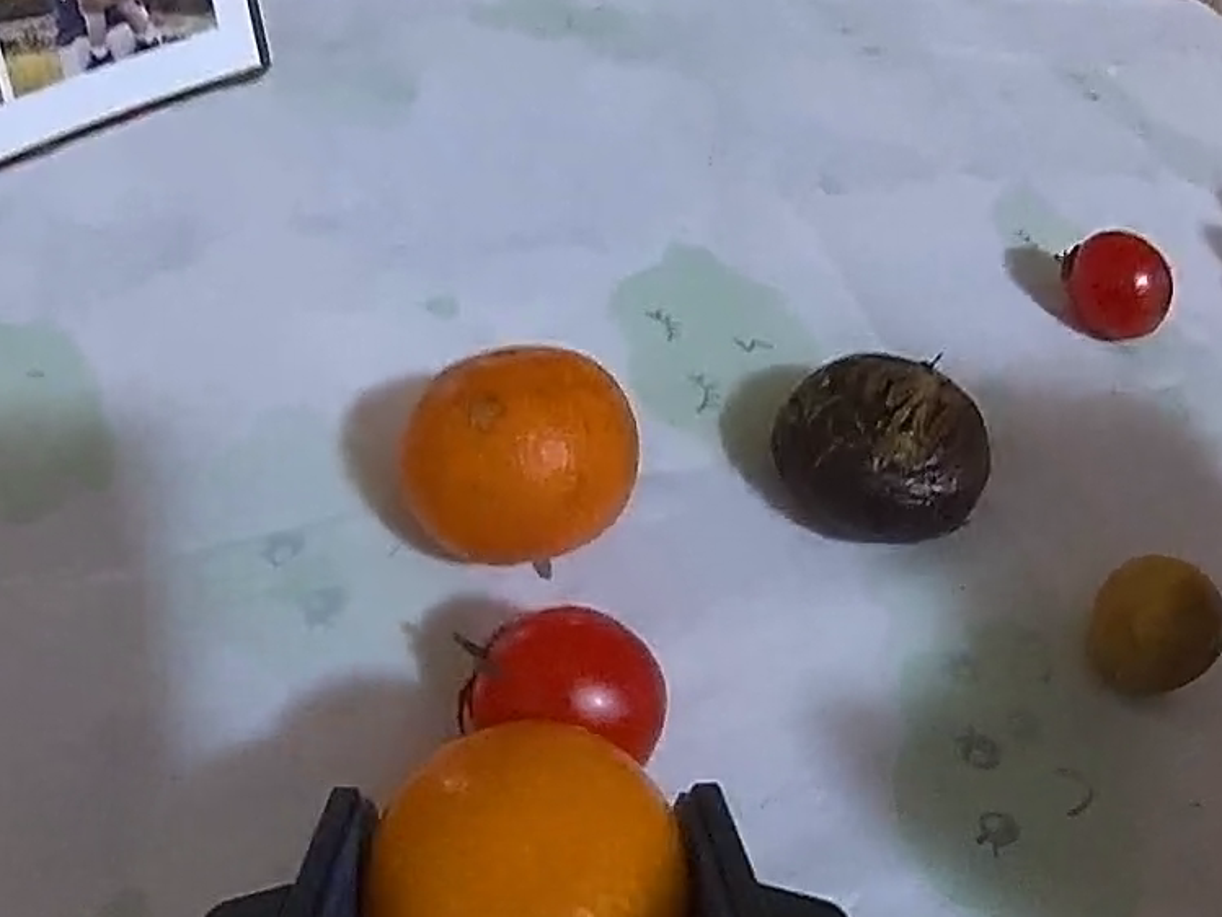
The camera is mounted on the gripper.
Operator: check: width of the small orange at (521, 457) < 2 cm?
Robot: Nope.
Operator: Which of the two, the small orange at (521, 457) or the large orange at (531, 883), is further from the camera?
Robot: The small orange.
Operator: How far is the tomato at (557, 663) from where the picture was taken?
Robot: Roughly 13.6 cm.
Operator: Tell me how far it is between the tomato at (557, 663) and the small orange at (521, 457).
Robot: Roughly 3.3 cm.
